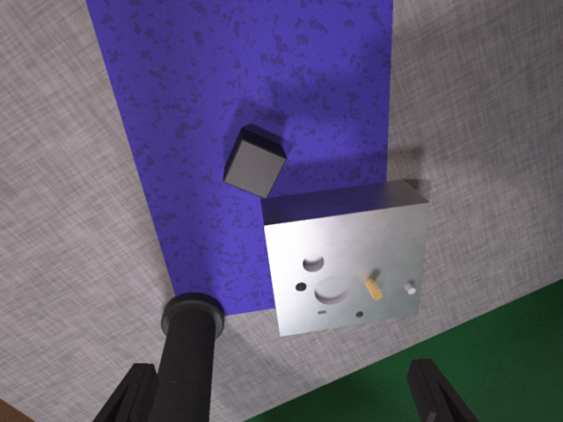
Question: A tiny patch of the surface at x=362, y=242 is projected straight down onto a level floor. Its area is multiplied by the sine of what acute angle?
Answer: about 90°

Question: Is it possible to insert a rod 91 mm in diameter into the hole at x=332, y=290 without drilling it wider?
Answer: no

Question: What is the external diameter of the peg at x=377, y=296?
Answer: about 11 mm

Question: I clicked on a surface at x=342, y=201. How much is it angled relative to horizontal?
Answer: about 90°

